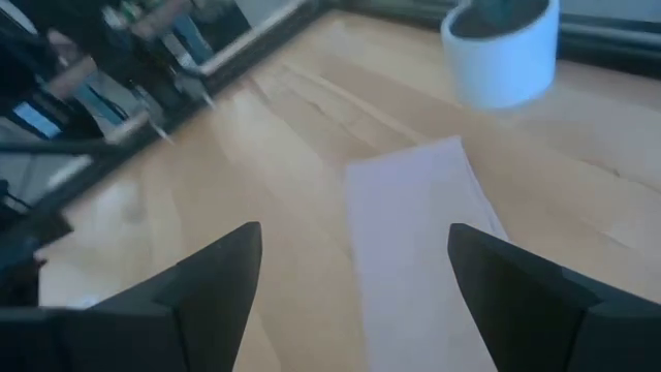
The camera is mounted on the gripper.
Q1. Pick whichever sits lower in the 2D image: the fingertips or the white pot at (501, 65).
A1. The fingertips

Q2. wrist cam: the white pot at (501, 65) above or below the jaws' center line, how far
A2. Up: 5.1 cm

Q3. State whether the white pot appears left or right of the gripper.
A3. Right

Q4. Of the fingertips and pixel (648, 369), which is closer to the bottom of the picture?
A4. Pixel (648, 369)

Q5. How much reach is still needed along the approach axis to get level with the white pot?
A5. 21.2 cm

